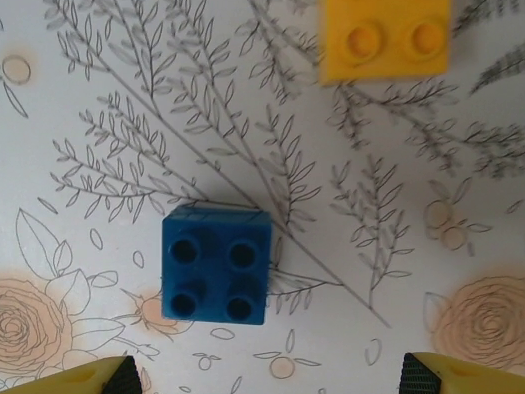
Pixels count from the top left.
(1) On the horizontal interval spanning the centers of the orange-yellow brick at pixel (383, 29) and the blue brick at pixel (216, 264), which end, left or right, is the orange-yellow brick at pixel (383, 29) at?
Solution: Right
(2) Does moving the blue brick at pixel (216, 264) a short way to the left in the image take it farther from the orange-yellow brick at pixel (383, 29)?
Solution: Yes
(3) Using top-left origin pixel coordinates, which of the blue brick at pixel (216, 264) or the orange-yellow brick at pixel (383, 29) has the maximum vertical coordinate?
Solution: The blue brick
